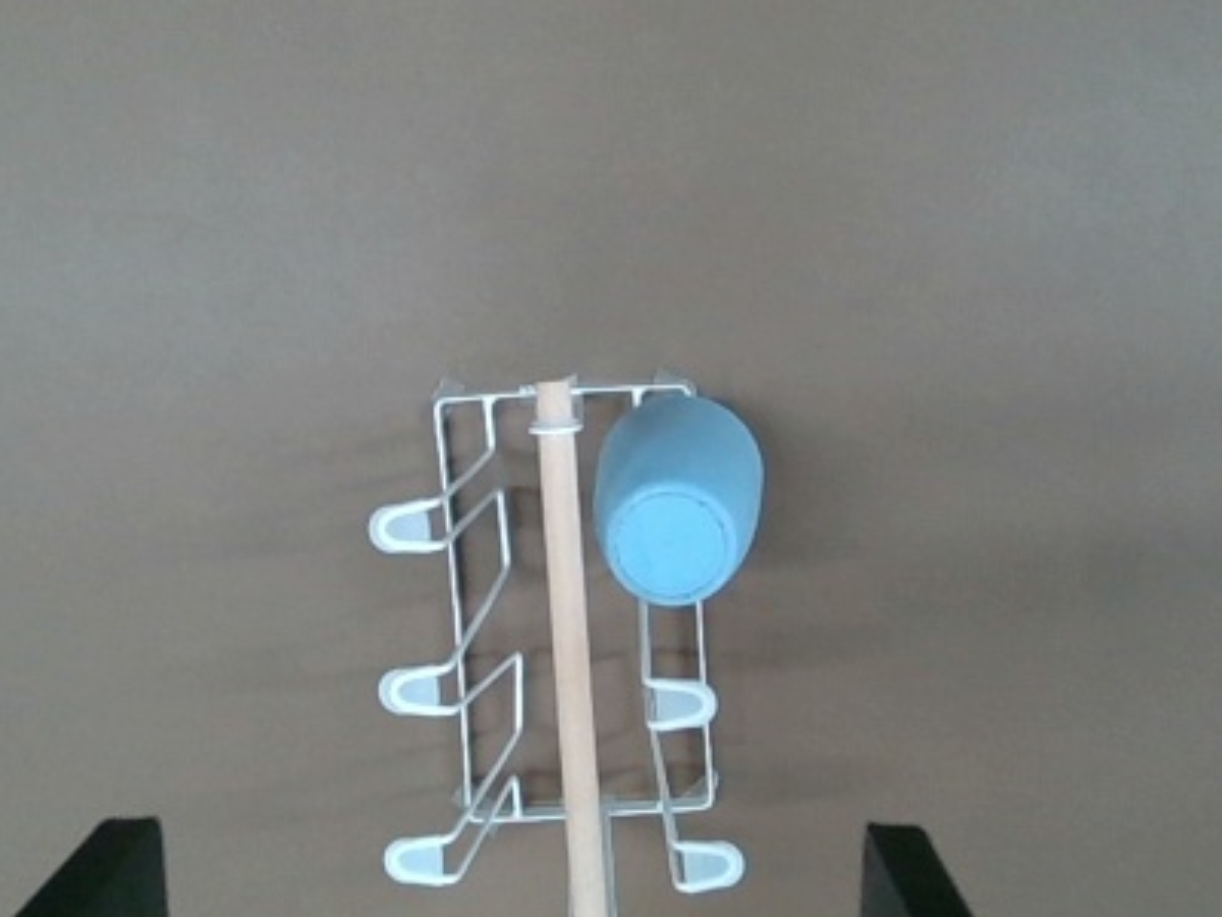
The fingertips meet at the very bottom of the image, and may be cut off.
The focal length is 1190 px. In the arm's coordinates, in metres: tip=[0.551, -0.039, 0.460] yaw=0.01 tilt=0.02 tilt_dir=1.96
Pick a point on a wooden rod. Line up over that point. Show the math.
Wooden rod: pixel (554, 395)
Spot straight below the gripper: (567, 561)
Gap right in the image ≈ -0.003 m
Gap up in the image ≈ 0.063 m
Image right, in the arm's axes = (cos(yaw), sin(yaw)) = (cos(0.01), sin(0.01)) = (1.000, 0.010)
Image up, in the arm's axes = (-sin(yaw), cos(yaw)) = (-0.010, 1.000)
Move = gap right × image right + gap up × image up = -0.003 × (1.000, 0.010) + 0.063 × (-0.010, 1.000) = (-0.004, 0.063) m
Goal = tip + move = (0.551, -0.039) + (-0.004, 0.063) = (0.547, 0.024) m
Length of the move = √((-0.004)² + 0.063²) = 0.063 m
Lined up to begin with (within 0.02 m)? 0.063 ≥ 0.02, so no
